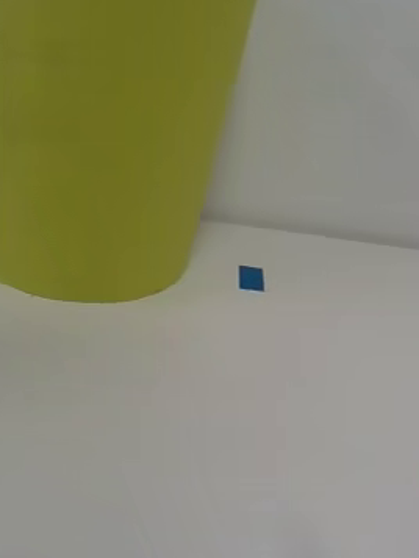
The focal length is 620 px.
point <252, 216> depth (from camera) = 56.6cm.
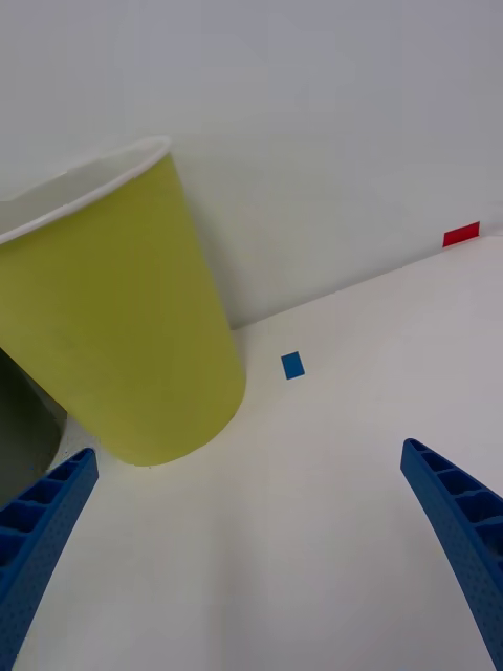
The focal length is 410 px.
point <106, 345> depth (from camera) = 28.4cm.
